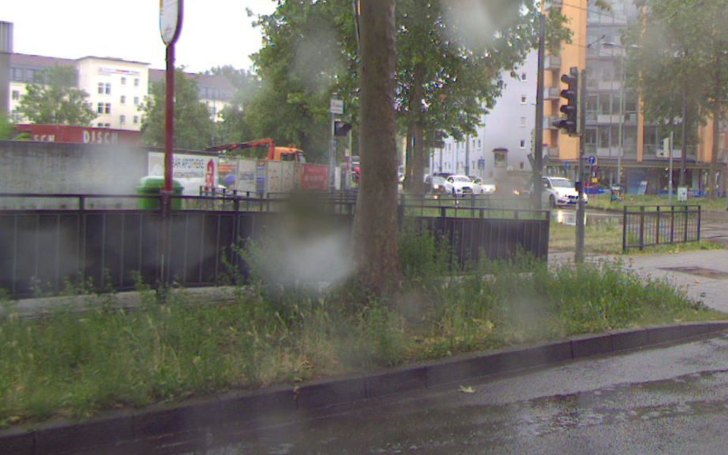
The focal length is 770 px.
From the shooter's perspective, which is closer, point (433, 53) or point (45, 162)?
point (45, 162)

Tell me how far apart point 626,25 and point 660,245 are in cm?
4198

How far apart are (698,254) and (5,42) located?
18577 mm

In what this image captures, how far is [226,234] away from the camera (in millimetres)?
8032

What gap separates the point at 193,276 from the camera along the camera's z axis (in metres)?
7.88

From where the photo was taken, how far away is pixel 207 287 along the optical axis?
736 centimetres

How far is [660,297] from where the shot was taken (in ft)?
27.6

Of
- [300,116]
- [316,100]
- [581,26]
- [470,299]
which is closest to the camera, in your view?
[470,299]

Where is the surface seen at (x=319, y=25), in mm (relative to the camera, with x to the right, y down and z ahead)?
(-1519, -6839, 27389)

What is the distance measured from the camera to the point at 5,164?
57.5 ft

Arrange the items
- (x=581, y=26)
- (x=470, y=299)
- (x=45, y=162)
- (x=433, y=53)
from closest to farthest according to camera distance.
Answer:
(x=470, y=299), (x=45, y=162), (x=433, y=53), (x=581, y=26)

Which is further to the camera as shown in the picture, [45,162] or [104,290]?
[45,162]

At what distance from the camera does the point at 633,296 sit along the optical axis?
819cm

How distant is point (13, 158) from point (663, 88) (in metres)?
46.0

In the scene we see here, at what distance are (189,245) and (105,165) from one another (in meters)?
12.6

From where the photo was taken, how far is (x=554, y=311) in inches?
295

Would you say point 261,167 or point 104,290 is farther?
point 261,167

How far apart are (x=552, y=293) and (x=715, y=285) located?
3.69m

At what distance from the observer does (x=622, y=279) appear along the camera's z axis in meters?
8.71

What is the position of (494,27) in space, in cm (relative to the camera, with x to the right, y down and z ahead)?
(529, -771, 3042)

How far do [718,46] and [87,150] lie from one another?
1446 cm

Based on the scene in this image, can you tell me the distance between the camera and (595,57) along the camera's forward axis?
64245mm

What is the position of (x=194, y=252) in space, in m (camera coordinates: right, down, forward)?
(-1.62, 0.23, 7.90)
